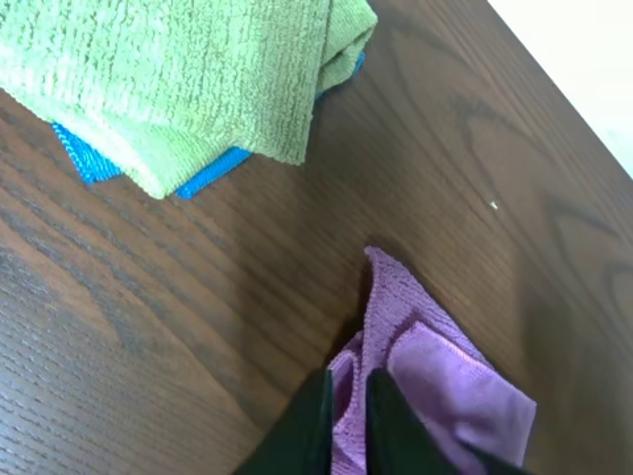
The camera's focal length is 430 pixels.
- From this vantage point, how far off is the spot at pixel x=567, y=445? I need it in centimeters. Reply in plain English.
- The spot at pixel x=567, y=445 lies at roughly 32 centimeters from the camera.
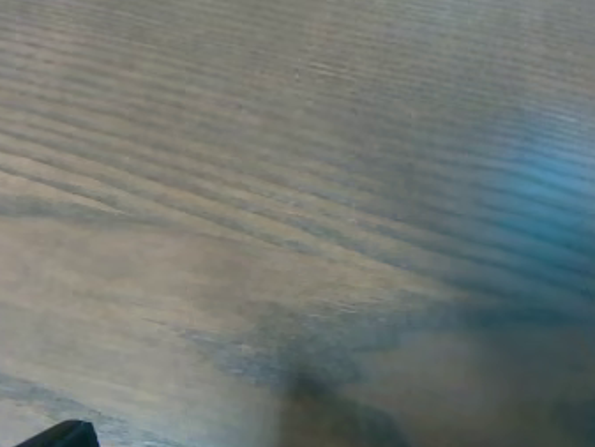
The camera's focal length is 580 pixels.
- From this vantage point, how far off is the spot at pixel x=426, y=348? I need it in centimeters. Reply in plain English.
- The spot at pixel x=426, y=348 lies at roughly 18 centimeters from the camera.
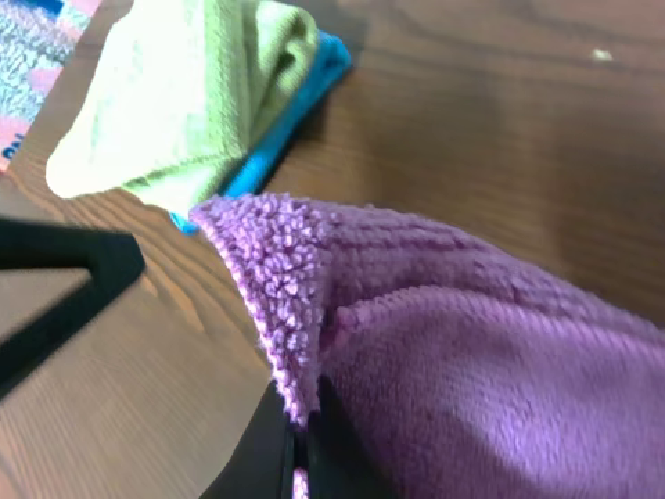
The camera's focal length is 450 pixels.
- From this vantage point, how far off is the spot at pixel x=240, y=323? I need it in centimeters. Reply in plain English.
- The spot at pixel x=240, y=323 lies at roughly 27 centimeters from the camera.
